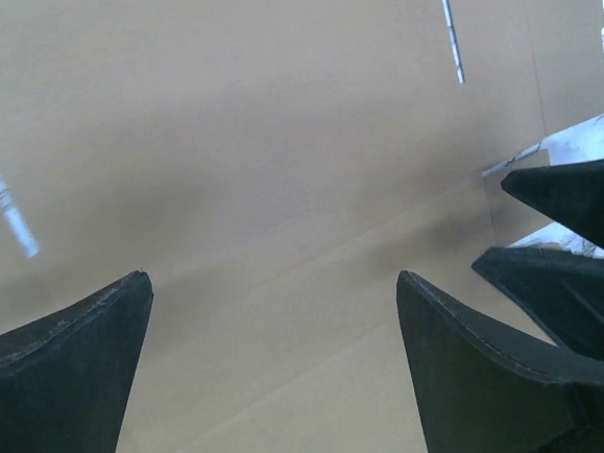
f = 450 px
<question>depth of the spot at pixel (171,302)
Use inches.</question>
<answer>~8.7 in</answer>
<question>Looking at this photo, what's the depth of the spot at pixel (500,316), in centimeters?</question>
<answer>~33.0 cm</answer>
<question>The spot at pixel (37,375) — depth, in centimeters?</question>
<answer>~8.2 cm</answer>
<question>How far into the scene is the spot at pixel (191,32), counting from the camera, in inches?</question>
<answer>~8.2 in</answer>
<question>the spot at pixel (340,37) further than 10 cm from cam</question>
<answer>Yes</answer>
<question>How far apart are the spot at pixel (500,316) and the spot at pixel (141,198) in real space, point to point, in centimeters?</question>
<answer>~26.2 cm</answer>
